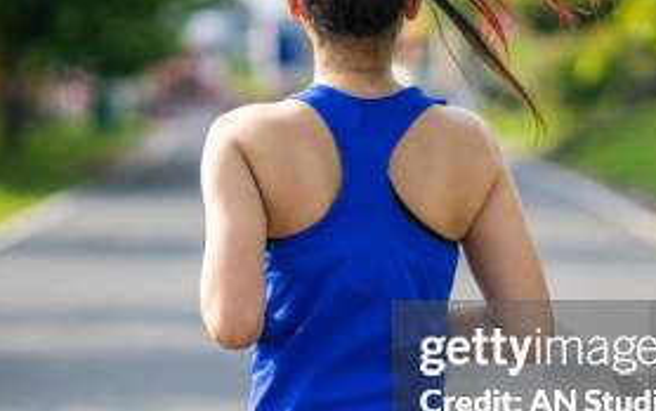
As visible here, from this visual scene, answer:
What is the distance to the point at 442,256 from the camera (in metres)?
3.14

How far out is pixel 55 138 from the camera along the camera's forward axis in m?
53.5

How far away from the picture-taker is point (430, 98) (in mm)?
3157

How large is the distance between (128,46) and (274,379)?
3421cm

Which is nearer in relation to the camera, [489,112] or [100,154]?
[100,154]

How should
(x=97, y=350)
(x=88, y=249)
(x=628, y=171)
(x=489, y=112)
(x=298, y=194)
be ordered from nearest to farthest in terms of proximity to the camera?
(x=298, y=194) < (x=97, y=350) < (x=88, y=249) < (x=628, y=171) < (x=489, y=112)

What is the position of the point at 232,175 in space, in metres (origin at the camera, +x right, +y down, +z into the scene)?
(-0.13, -0.04, 3.04)

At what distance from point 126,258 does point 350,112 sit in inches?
681

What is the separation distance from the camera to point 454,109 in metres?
3.19

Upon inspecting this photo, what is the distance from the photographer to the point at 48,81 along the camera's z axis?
55558 millimetres

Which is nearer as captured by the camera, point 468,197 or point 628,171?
point 468,197

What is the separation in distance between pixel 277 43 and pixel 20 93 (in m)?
33.8

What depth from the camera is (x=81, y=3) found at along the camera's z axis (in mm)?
36699

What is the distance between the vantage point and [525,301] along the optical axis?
3169 mm

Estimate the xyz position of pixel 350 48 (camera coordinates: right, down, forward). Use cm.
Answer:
(3, -22, 314)

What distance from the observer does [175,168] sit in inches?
1624

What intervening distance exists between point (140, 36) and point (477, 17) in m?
33.9

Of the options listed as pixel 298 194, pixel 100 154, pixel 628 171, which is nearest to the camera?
pixel 298 194

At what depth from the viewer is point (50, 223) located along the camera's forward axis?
2578cm

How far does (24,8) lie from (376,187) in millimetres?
34840

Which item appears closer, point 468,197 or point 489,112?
point 468,197

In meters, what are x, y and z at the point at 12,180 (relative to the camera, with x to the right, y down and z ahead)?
(-4.99, -0.39, 35.31)

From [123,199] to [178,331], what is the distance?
16.8m
